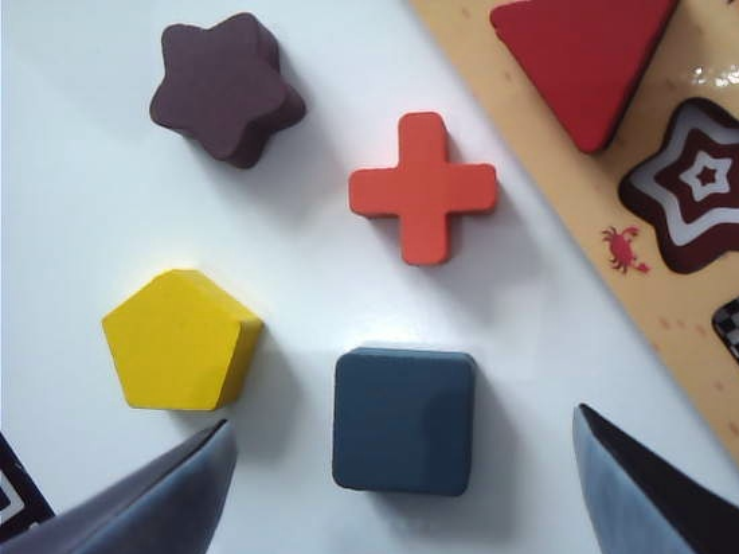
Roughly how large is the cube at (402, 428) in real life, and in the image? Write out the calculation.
Real size ≈ 3.6 cm
Endpoints: (399, 492), (407, 350)
Apparent size = √((407 - 399)² + (492 - 350)²) = 142 px
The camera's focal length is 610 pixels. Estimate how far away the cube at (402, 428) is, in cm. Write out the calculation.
Distance = focal length × real size / apparent size = 610 × 3.6 / 142 = 15.5 cm
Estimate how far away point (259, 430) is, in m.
0.173
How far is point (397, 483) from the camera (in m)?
0.154
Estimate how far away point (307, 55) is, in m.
0.162
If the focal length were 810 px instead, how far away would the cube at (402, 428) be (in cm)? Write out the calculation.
Distance = focal length × real size / apparent size = 810 × 3.6 / 142 = 20.5 cm
